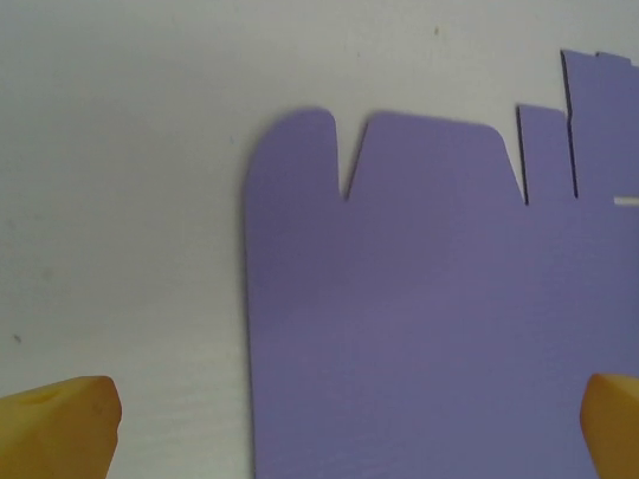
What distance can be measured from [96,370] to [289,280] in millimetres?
67

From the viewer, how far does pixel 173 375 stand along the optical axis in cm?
14.9

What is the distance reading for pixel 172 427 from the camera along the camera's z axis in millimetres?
147

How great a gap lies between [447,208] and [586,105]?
126 millimetres

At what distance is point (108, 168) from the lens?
0.147 m

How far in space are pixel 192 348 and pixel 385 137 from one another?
0.112 metres

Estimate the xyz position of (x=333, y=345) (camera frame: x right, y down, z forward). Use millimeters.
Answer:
(5, 40, 174)

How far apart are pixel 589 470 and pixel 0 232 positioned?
0.269m

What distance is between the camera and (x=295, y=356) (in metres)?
0.167

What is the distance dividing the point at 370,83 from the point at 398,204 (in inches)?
2.06

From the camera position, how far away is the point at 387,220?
0.624ft

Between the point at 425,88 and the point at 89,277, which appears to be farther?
the point at 425,88

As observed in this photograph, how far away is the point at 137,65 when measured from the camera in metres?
0.154

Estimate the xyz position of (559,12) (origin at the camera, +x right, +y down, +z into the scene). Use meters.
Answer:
(0.137, -0.130, 0.256)

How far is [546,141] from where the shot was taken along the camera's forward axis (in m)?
0.239

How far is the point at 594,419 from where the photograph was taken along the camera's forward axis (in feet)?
0.289

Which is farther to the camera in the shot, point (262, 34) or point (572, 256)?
point (572, 256)

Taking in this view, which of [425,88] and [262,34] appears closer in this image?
[262,34]

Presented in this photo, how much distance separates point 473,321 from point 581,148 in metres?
0.125

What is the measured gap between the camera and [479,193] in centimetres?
21.4

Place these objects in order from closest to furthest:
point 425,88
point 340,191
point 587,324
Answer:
point 340,191, point 425,88, point 587,324

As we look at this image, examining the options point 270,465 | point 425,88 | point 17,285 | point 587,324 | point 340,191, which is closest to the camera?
point 17,285

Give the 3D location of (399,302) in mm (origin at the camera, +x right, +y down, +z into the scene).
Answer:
(33, 25, 189)
